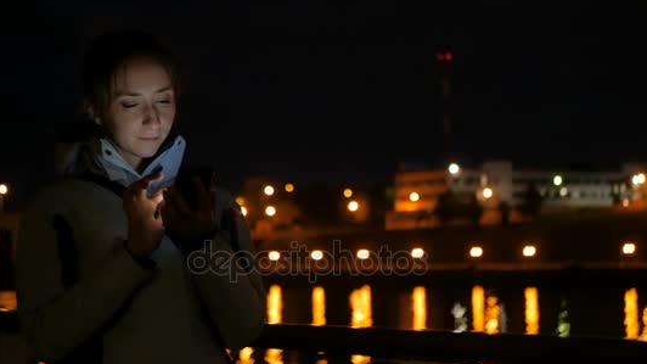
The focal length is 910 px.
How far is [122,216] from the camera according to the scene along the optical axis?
224cm

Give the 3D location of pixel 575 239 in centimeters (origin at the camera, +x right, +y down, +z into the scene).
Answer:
(2168, 491, 7881)

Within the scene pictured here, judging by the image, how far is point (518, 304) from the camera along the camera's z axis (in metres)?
40.6

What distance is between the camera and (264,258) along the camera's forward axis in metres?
69.3

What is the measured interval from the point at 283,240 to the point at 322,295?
33377mm

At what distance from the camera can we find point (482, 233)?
77.7 metres

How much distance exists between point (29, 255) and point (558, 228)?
8081cm

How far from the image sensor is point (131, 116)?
2.28 meters

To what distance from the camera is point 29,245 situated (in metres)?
2.18

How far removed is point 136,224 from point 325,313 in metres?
34.0

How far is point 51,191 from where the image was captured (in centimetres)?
224

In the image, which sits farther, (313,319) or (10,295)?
(10,295)

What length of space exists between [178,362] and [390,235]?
76.4m

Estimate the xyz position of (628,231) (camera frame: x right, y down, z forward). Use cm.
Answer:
(2578, 422, 7769)

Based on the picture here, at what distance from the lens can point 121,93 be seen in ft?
7.55

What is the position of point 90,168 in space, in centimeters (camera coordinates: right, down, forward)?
(-59, -3, 230)

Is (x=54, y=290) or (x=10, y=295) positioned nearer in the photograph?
(x=54, y=290)

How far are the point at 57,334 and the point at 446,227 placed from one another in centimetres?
7681

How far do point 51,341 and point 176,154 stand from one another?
0.52m

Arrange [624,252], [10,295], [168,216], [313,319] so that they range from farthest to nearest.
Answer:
[624,252] → [10,295] → [313,319] → [168,216]

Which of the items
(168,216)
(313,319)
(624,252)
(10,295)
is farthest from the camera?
(624,252)

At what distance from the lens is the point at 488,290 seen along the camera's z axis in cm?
4967

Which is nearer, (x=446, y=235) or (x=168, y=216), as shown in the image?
(x=168, y=216)
